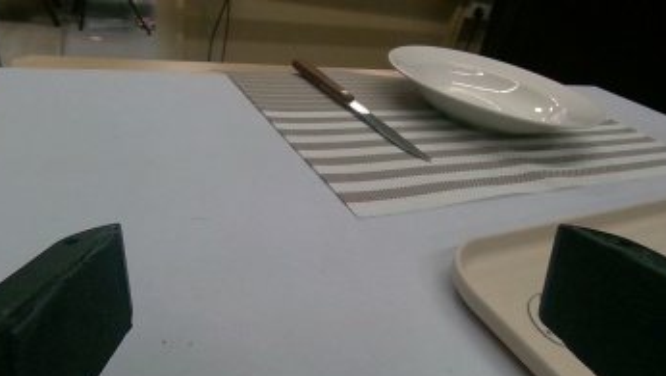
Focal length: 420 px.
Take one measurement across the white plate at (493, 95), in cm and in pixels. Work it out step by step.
Real size ≈ 18.4 cm
Edge pixels: (397, 68), (593, 124)
Apparent size = √((593 - 397)² + (124 - 68)²) = 204 px
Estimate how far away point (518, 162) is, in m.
0.351
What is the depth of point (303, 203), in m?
0.246
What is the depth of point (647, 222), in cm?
29.6
